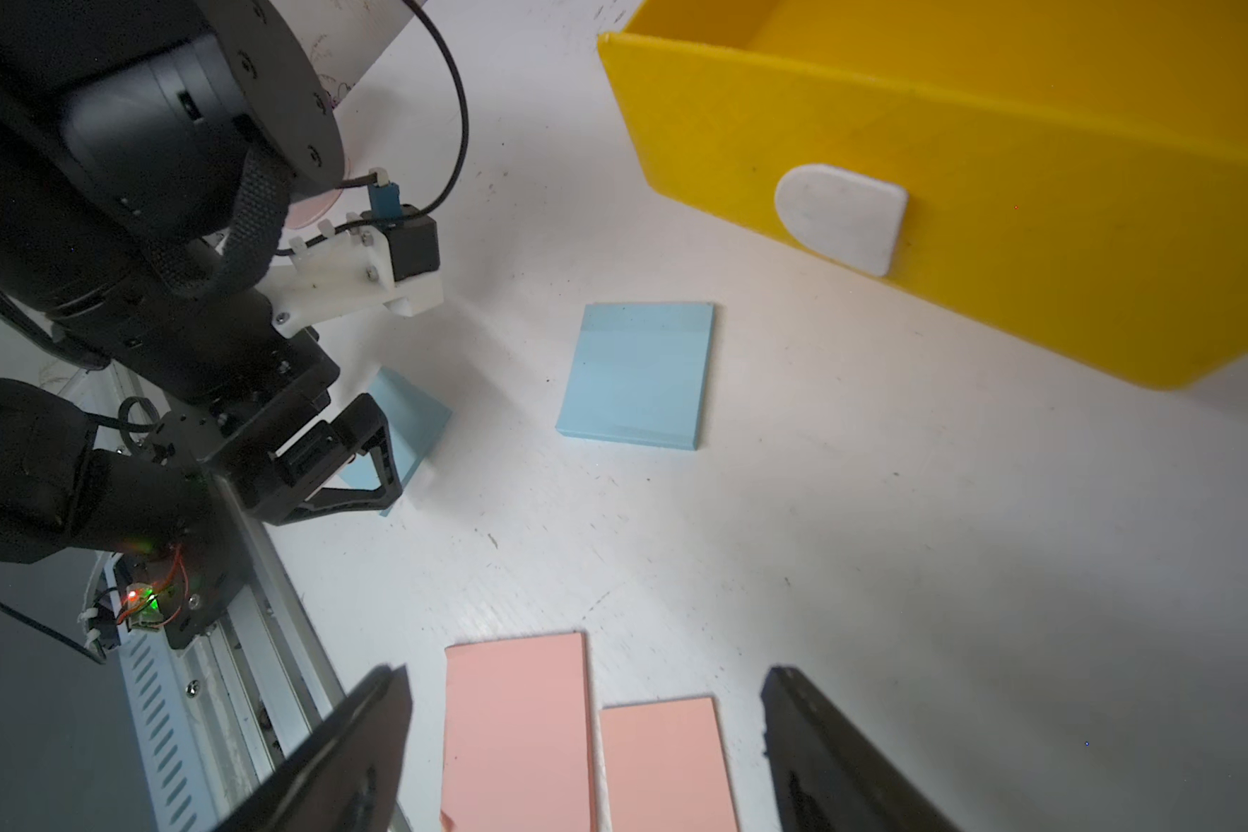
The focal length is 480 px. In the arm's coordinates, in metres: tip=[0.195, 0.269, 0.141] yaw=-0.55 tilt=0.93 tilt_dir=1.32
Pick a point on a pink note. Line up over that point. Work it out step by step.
Pink note: pixel (515, 740)
Spot straight below the gripper: (686, 668)
Offset right in the image ≈ -0.083 m
Offset up in the image ≈ -0.031 m
Image right, in the arm's axes = (cos(yaw), sin(yaw)) = (cos(-0.55), sin(-0.55)) = (0.853, -0.523)
Image up, in the arm's axes = (-sin(yaw), cos(yaw)) = (0.523, 0.853)
Move = offset right × image right + offset up × image up = -0.083 × (0.853, -0.523) + (-0.031) × (0.523, 0.853) = (-0.087, 0.017) m
Goal = tip + move = (0.195, 0.269) + (-0.087, 0.017) = (0.108, 0.286) m
Length of the move = √((-0.087)² + 0.017²) = 0.089 m
Already lined up (within 0.02 m)? 0.089 ≥ 0.02, so no
